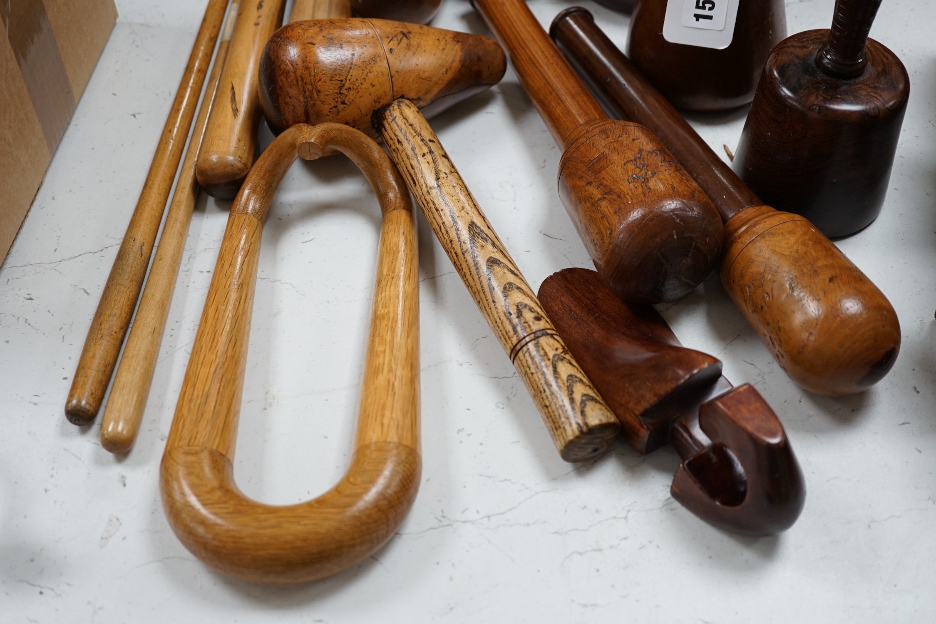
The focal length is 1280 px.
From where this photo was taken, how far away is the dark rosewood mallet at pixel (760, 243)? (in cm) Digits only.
73.4
